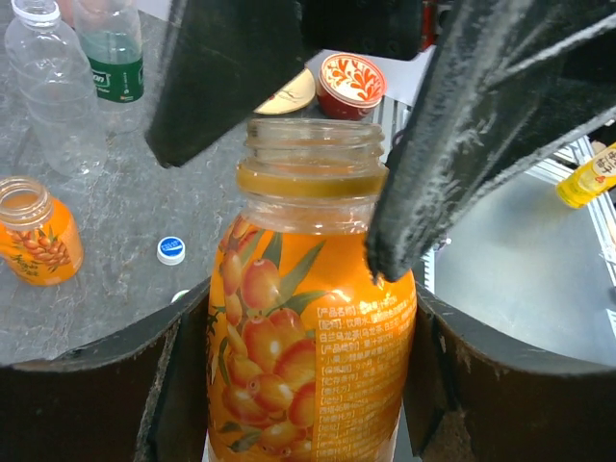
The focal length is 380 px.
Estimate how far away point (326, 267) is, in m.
0.089
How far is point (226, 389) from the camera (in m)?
0.092
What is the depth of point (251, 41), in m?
0.112
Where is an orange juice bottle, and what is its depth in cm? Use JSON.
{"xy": [309, 351], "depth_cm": 8.5}
